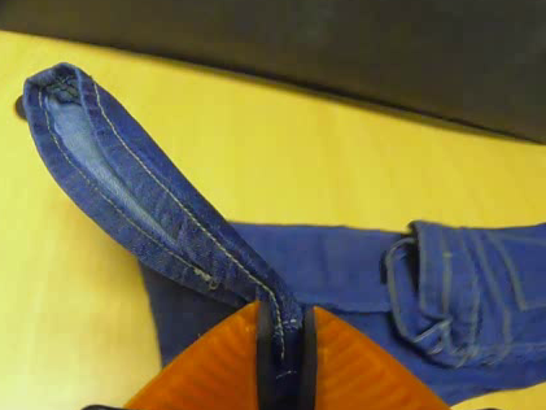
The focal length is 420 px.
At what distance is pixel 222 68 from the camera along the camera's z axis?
0.473 m

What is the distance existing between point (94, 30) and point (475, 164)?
548 mm

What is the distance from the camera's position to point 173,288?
28.8cm

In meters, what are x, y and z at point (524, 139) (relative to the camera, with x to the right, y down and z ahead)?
(0.473, -0.125, 0.669)

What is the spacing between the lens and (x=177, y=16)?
37.9 cm

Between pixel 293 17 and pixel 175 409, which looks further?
pixel 293 17

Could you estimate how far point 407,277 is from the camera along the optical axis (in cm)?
35.0

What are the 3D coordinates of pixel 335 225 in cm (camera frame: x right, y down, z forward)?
(6.1, 2.3, 40.4)

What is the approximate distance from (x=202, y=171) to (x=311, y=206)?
0.114 metres

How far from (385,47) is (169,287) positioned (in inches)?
14.57

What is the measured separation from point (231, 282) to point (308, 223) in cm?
23.6

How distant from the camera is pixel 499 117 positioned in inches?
23.26

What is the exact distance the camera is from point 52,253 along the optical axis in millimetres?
284

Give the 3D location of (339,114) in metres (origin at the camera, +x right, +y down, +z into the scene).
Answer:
(0.086, -0.132, 0.522)

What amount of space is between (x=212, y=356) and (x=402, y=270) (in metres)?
0.279

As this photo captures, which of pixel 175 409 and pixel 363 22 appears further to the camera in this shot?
pixel 363 22

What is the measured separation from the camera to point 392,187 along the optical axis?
1.529 ft

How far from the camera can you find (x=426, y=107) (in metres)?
0.547

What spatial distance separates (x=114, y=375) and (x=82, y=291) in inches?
2.88

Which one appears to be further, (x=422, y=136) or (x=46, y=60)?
(x=422, y=136)

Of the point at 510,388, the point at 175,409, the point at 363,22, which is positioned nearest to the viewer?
the point at 175,409

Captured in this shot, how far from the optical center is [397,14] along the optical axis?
384 millimetres

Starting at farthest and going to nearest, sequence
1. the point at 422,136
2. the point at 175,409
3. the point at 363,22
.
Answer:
the point at 422,136 > the point at 363,22 > the point at 175,409
